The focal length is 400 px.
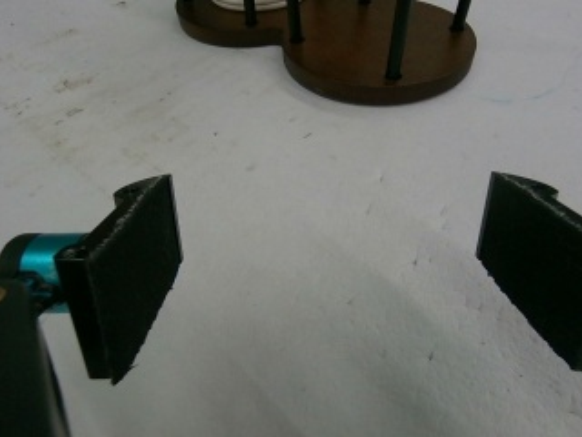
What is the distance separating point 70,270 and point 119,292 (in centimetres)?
1.1

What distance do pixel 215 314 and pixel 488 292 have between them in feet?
0.296

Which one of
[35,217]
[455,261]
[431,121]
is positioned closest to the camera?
[455,261]

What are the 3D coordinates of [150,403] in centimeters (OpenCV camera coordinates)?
(-4.1, 5.3, 11.4)

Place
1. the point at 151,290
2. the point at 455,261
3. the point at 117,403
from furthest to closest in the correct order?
the point at 455,261 > the point at 117,403 > the point at 151,290

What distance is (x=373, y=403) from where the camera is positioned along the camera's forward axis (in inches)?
4.33

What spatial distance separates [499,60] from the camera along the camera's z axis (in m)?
0.217

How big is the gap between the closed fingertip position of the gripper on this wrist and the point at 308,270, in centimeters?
3.0

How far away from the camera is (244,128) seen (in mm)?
193

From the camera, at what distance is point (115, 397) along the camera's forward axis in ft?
0.380

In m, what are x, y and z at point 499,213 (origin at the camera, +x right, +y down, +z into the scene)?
(0.052, -0.001, 0.097)

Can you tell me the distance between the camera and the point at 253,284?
13.7cm

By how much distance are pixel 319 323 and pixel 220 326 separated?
0.032 meters

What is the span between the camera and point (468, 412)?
0.107 meters

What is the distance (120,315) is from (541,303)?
0.086 meters

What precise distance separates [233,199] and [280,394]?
3.12 inches

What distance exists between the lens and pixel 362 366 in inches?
4.59

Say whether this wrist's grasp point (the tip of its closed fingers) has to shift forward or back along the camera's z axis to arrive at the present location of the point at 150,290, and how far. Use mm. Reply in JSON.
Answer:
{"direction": "back", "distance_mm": 24}

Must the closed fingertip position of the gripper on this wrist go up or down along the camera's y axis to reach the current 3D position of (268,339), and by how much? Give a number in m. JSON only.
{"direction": "down", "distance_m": 0.031}

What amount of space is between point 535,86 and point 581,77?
0.027 m

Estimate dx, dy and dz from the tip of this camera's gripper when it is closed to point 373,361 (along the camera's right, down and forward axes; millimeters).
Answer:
(14, 36, 5)

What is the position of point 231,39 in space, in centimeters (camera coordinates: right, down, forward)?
(-3.6, -11.0, 24.3)

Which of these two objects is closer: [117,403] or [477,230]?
[117,403]

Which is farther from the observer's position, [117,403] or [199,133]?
[199,133]

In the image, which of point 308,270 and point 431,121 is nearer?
point 308,270

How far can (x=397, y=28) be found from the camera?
173 mm

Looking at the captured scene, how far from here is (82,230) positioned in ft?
0.516
